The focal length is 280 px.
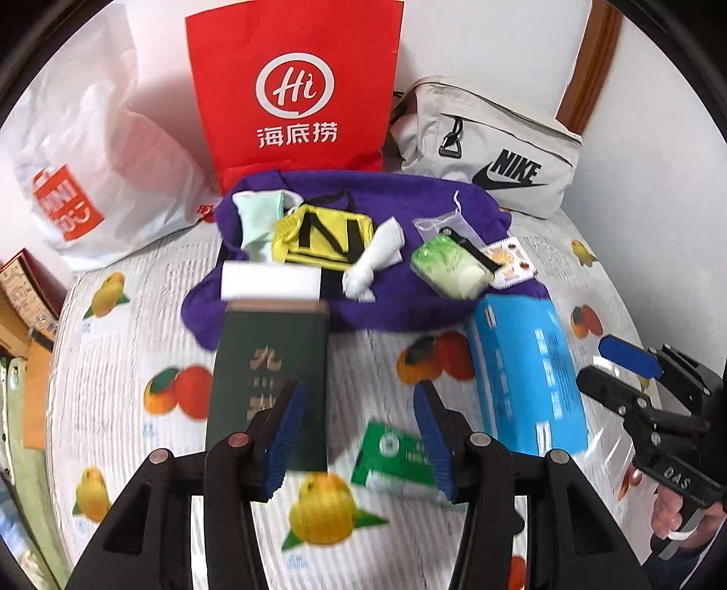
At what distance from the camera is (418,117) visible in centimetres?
31.4

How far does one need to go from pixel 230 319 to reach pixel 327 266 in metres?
0.10

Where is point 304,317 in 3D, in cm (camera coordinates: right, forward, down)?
(-3.8, 19.1, 0.1)

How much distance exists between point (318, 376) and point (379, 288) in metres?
0.13

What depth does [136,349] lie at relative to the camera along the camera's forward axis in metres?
0.22

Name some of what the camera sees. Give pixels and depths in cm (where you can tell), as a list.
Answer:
- grey Nike pouch (491,150): 31.3 cm
- mint cloth (259,213): 27.5 cm
- green cabbage-print pack (450,268): 26.5 cm
- yellow pouch (323,236): 26.5 cm
- white plastic bag (91,173)
- small green-and-white packet (400,459): 20.1 cm

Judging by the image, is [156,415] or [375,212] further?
[375,212]

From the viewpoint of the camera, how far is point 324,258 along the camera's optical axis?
9.95 inches

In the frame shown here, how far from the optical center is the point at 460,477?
0.07m

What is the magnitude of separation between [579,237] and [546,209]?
0.11 metres

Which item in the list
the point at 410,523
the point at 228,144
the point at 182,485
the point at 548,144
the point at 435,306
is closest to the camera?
the point at 182,485

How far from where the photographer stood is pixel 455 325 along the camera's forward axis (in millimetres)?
268

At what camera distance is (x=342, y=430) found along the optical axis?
0.21m

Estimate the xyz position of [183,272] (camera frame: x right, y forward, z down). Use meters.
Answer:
(-0.202, 0.273, -0.050)

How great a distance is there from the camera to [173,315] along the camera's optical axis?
0.809 feet

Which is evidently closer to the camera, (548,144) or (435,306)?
(435,306)

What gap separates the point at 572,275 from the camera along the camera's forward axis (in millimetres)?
341

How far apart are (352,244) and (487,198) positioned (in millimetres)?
224
